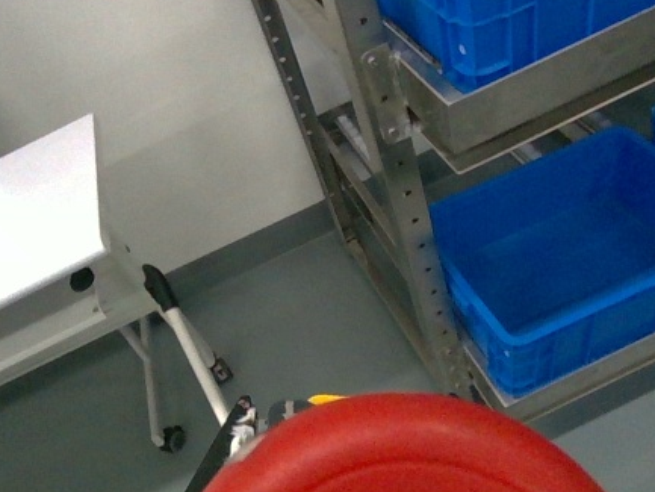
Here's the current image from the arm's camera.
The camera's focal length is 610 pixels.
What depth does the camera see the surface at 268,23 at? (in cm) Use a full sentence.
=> From where the picture was taken, the surface at 268,23 is about 127.6 cm away.
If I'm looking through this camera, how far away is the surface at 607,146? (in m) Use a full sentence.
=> The distance from the camera to the surface at 607,146 is 1.139 m.
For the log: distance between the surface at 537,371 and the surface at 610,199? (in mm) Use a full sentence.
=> The surface at 610,199 lies at a distance from the surface at 537,371 of about 438 mm.
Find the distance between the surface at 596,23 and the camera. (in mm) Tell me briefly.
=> The surface at 596,23 is at a depth of 657 mm.
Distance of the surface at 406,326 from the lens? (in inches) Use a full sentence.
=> The surface at 406,326 appears at a camera distance of 53.4 in.
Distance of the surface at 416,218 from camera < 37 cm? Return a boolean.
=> False
